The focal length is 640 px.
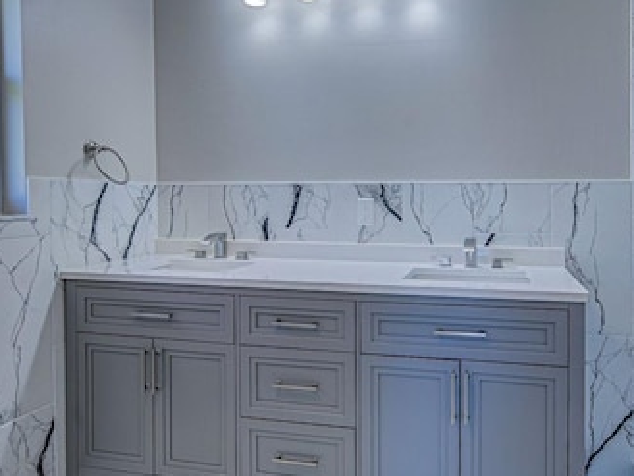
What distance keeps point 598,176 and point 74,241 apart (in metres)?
2.06

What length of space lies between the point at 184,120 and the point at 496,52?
1.41m

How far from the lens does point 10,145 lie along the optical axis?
219 cm

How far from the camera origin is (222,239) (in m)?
2.87

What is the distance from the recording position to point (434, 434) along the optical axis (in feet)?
6.85

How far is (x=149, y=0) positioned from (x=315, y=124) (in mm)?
995

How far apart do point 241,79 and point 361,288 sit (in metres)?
1.27

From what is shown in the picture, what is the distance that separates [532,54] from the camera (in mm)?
2564

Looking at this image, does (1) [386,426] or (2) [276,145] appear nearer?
(1) [386,426]

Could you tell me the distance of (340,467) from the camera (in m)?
2.18

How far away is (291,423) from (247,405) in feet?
0.54

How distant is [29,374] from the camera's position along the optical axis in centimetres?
223

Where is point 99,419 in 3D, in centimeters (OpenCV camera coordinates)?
(-82, 67, 240)

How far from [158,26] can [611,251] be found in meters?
2.21

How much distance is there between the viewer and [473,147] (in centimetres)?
264

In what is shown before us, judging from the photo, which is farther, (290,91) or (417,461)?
(290,91)

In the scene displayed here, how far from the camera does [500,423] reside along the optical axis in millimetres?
2030

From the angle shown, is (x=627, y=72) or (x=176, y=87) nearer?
(x=627, y=72)

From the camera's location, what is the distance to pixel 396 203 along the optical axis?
2.72 m

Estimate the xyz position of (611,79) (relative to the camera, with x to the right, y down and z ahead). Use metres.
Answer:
(1.15, -0.62, 2.51)

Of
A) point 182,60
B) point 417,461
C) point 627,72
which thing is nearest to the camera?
point 417,461

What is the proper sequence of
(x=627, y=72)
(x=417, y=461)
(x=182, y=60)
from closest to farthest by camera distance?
(x=417, y=461)
(x=627, y=72)
(x=182, y=60)

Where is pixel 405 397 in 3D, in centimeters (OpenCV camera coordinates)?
(28, 52, 211)
